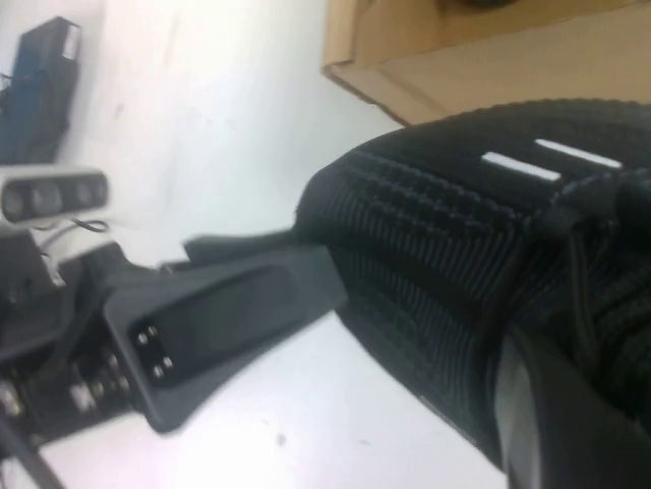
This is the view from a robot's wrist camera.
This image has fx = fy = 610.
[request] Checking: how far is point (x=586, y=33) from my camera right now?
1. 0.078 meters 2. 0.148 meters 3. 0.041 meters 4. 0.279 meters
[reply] 4.
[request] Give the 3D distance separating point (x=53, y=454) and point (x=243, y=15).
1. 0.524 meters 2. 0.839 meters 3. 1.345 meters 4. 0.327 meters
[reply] 1.
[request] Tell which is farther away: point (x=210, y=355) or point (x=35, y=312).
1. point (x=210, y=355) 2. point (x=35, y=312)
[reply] 2.
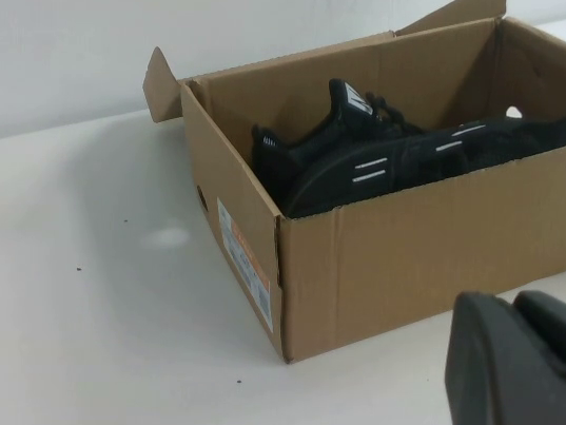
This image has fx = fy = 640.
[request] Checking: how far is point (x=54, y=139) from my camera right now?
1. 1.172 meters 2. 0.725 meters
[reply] 2.
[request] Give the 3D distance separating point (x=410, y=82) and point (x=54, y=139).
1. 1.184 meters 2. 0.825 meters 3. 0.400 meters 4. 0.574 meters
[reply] 3.
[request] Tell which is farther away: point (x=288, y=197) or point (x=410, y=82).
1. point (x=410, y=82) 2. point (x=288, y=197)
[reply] 1.
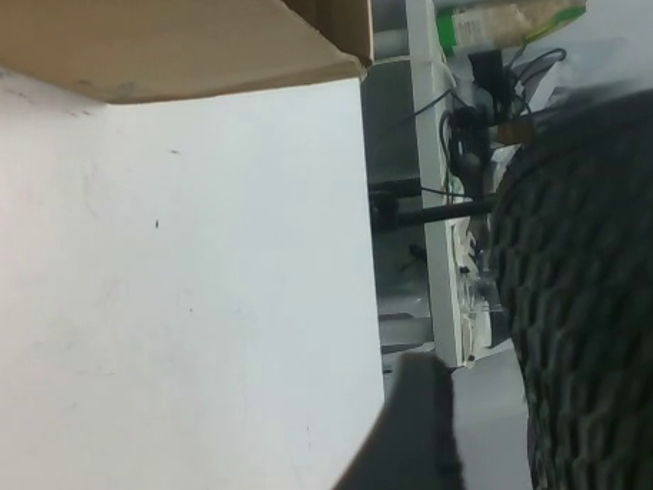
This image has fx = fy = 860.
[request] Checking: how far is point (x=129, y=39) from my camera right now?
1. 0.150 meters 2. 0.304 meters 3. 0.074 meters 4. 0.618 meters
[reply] 2.
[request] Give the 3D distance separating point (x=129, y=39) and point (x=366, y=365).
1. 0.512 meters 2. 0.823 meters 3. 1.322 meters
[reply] 1.
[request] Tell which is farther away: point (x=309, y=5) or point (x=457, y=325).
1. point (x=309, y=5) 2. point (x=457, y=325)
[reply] 2.
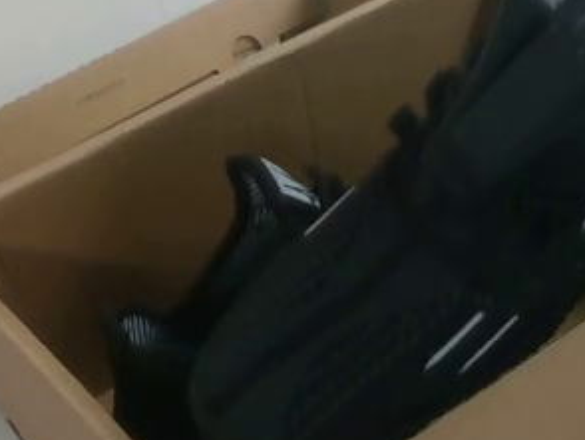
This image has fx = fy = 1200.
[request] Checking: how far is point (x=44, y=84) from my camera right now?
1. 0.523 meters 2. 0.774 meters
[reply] 2.
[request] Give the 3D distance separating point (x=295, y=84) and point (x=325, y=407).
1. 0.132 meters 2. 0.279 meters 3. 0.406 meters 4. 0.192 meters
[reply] 4.
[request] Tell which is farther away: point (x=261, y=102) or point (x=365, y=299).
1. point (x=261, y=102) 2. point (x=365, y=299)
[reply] 1.
